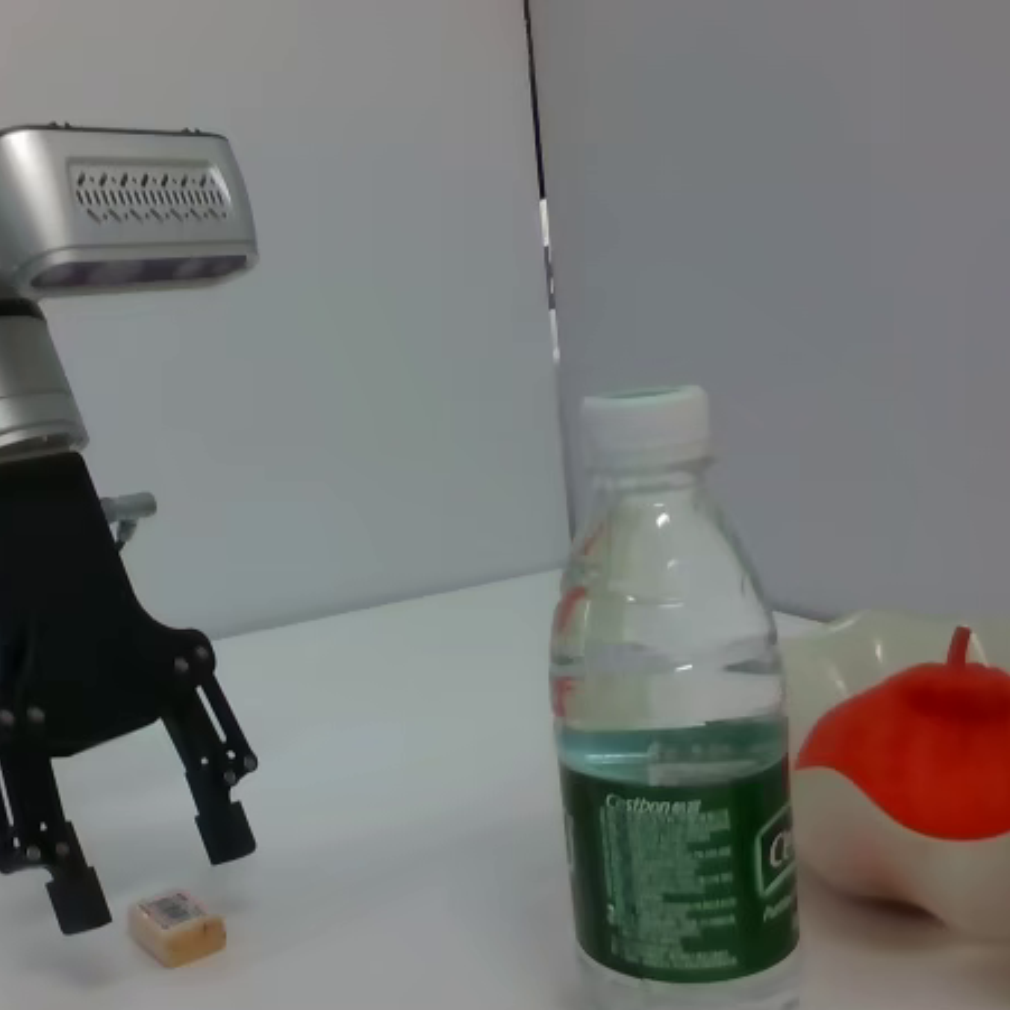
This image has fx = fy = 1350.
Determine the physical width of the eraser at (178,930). About 28 mm, judging by the image.
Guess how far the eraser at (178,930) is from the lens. About 450 mm from the camera.
